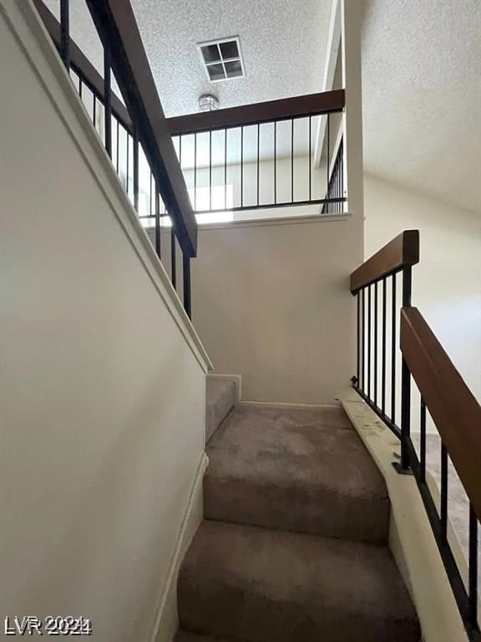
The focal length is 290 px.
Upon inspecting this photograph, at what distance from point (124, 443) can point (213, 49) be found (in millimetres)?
3431

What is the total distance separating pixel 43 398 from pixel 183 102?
3790 millimetres

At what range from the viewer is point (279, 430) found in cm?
156

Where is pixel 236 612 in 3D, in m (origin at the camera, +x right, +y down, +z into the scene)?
(-0.01, 0.88, 0.89)

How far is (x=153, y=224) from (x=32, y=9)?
2.19 meters

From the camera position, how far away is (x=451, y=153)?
9.55 ft

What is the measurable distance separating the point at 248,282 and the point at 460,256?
10.5 ft

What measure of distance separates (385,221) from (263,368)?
9.95 ft

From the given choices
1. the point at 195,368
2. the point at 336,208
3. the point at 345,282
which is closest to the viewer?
the point at 195,368

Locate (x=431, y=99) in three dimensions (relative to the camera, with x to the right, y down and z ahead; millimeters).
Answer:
(1623, -1885, 2477)

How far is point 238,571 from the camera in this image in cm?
91

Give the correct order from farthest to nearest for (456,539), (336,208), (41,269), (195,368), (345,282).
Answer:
(336,208) → (345,282) → (195,368) → (456,539) → (41,269)

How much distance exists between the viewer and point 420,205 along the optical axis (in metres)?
3.80

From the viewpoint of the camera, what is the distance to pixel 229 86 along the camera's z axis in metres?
3.12

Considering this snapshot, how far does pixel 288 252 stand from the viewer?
204 cm

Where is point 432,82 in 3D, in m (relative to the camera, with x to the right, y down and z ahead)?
(1.53, -1.90, 2.32)

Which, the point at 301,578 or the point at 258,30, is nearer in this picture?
the point at 301,578

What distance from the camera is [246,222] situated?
2092mm

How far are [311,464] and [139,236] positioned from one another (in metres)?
1.08

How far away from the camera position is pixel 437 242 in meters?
3.75

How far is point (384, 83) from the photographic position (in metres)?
2.58

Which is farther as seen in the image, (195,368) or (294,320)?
(294,320)

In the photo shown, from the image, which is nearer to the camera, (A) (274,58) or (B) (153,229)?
(B) (153,229)
